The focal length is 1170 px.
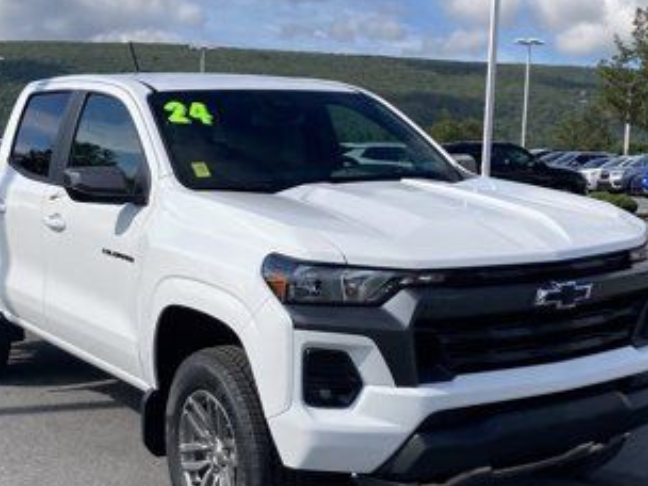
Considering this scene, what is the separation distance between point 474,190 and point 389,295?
1.47m

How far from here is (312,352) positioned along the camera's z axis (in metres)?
3.97

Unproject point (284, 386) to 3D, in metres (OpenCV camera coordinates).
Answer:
(-0.13, 0.49, 3.99)

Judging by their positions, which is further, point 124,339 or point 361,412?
point 124,339

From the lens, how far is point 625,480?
5424mm

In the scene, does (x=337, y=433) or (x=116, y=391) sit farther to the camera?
(x=116, y=391)

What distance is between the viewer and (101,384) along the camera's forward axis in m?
7.40

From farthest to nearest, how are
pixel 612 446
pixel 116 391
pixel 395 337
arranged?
1. pixel 116 391
2. pixel 612 446
3. pixel 395 337

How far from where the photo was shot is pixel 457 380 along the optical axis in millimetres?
4015

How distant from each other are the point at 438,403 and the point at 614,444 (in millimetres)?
1177

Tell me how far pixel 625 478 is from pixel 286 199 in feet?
7.03

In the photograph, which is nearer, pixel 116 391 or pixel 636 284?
pixel 636 284

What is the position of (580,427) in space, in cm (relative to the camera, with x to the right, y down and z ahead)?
(93, 67, 421)

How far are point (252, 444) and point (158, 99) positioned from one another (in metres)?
1.95

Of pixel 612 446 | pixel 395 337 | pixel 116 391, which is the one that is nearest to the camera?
pixel 395 337

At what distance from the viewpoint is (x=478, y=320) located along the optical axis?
407 centimetres

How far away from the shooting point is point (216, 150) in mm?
5203

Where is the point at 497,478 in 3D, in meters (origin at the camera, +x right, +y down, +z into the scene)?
(0.63, 0.85, 4.19)

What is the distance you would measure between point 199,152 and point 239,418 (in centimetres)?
143

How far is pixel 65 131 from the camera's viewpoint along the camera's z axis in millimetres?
6067

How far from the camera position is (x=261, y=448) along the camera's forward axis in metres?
4.16

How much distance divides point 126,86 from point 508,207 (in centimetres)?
197

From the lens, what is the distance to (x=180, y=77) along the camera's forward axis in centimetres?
577
